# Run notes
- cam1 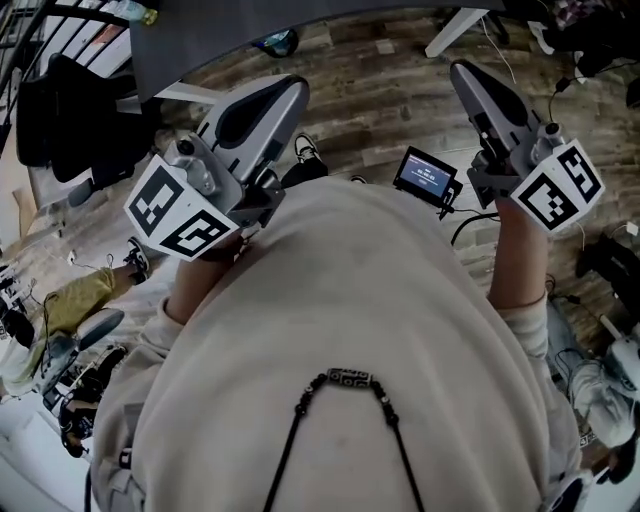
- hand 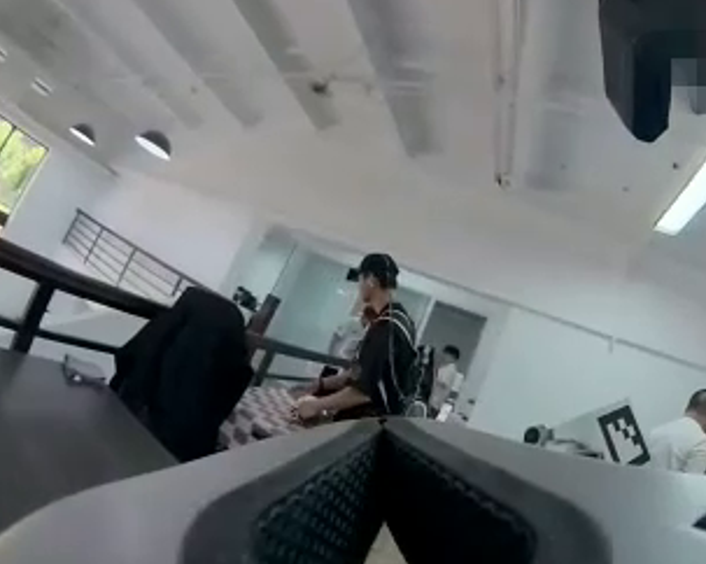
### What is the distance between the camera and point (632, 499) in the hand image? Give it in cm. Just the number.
5.2

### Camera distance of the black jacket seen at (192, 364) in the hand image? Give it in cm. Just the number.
109.1

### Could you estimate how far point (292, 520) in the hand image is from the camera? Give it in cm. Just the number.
7.0

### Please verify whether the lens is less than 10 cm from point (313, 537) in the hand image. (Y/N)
Y

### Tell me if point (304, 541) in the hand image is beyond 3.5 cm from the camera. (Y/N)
Y

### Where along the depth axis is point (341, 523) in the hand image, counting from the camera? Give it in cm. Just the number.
8.8

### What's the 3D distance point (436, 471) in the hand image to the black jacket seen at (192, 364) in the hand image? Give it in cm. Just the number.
116.3

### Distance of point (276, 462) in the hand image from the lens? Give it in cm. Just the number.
8.3

